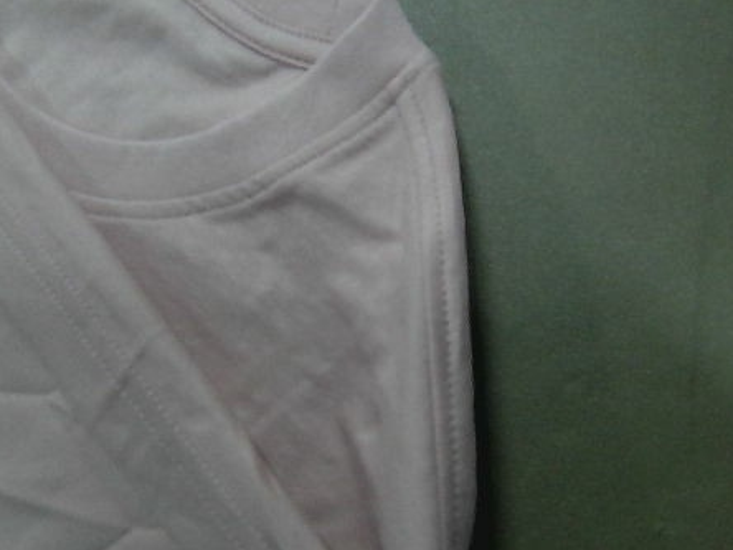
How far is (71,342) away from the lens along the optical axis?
7.67 inches

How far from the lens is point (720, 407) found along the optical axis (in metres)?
0.163

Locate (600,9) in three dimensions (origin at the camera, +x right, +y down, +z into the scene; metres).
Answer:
(0.055, -0.063, 0.182)

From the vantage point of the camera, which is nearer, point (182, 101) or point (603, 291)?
point (603, 291)

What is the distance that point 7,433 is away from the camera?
0.195 metres

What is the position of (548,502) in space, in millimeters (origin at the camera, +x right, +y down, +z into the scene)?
(40, 50, 167)

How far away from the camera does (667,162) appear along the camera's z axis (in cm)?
17.3

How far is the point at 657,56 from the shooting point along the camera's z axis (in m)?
0.177

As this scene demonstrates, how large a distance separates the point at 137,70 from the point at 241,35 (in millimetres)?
30

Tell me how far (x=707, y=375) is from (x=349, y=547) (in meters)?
0.088

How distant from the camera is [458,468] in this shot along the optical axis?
168 mm

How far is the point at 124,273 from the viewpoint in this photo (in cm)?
19.5

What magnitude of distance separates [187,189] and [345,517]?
9.0cm

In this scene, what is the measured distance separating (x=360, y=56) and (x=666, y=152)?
76 millimetres

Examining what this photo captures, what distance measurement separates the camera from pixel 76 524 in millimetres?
187

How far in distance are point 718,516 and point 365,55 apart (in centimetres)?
13.3

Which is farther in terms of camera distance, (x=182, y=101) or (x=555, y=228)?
(x=182, y=101)

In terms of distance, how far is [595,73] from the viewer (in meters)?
0.179

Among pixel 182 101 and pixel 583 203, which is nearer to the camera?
pixel 583 203

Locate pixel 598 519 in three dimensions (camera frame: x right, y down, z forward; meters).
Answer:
(0.050, 0.053, 0.165)

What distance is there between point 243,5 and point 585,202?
0.101 m
